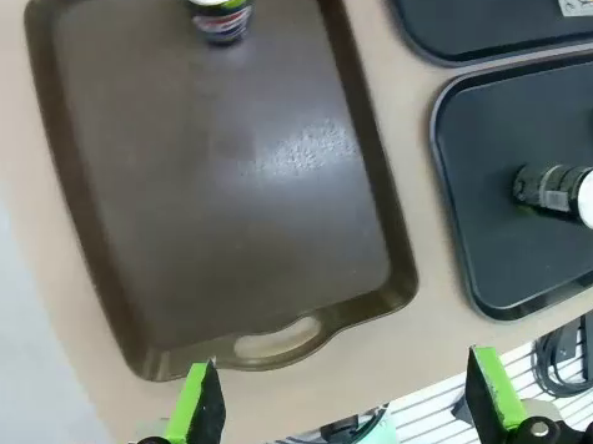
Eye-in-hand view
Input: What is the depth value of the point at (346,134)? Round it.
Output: 16 inches.
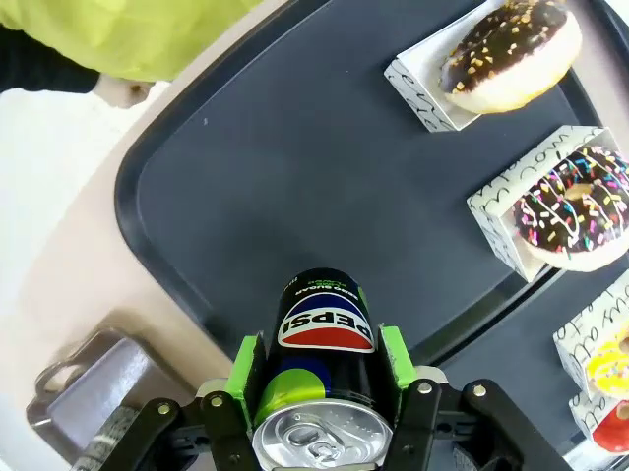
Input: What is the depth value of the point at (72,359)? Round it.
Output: 10 inches.
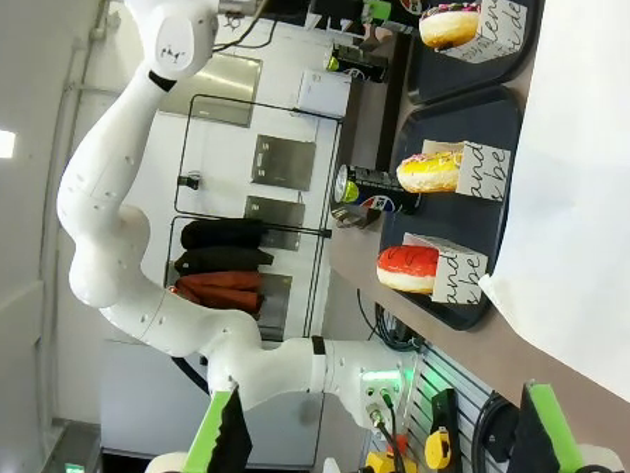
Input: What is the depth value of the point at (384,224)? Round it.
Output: 32 inches.
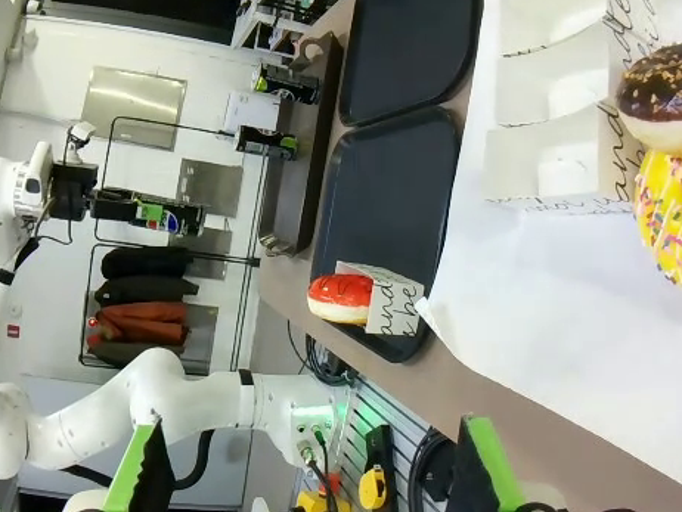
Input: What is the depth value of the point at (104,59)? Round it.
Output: 150 inches.
